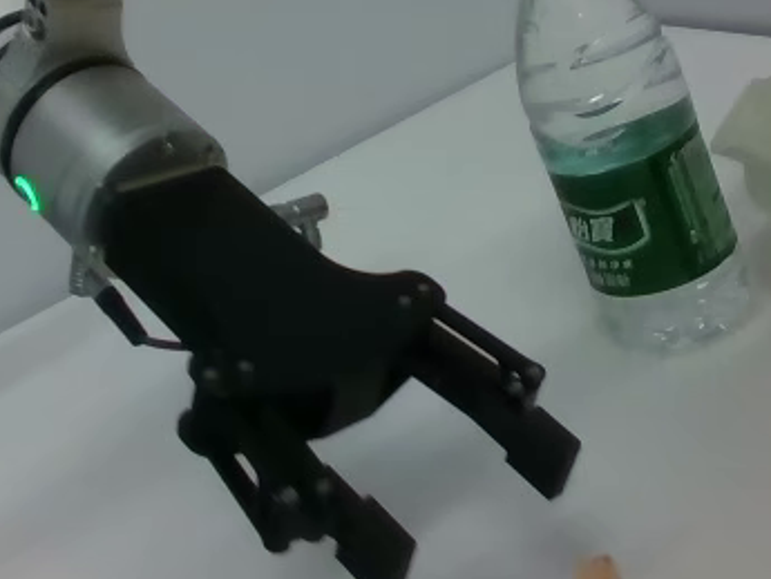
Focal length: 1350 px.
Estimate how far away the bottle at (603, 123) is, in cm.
48.2
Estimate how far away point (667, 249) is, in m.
0.504
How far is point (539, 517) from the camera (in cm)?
46.6
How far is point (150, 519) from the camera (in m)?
0.573
